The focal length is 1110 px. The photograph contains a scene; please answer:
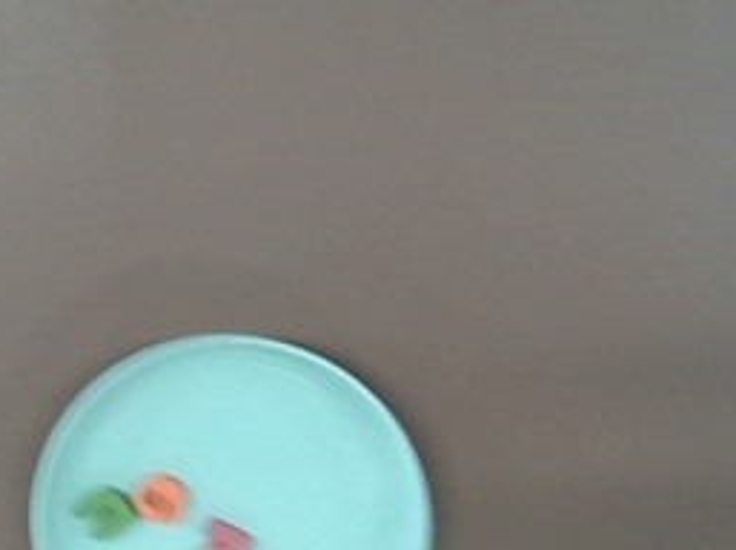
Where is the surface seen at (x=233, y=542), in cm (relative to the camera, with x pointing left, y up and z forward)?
(7.0, -14.0, 56.8)

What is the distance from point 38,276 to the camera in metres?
0.551

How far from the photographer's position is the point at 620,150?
559mm

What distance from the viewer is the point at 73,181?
1.791ft

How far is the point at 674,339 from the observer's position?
0.573 metres

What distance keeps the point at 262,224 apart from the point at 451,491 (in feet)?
0.553

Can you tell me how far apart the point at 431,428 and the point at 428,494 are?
35mm

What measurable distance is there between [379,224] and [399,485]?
0.131 m

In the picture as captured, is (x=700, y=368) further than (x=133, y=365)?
Yes

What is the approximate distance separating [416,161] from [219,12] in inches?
4.75

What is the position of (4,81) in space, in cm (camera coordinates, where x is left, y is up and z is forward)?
(18.0, 9.5, 53.8)

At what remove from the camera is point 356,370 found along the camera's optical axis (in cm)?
56.6

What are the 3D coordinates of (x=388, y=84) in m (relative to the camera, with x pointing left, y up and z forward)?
(-0.009, 0.092, 0.549)

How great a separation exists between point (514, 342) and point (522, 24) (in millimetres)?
156

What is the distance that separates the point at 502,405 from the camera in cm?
57.2

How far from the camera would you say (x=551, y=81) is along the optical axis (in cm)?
55.3

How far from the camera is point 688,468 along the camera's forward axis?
0.582m

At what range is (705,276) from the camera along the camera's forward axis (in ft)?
1.869

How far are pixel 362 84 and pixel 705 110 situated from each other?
16.8cm
